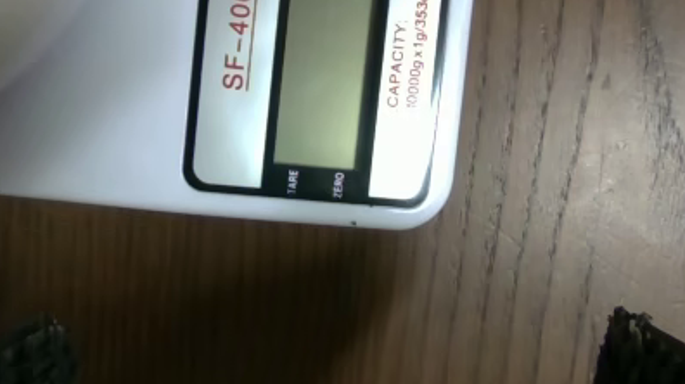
How far away is the display at pixel 331,7 from the hand's fingertips (cm)?
7.4
How far away is the scale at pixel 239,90 from the hand's fingertips (cm)?
6.0
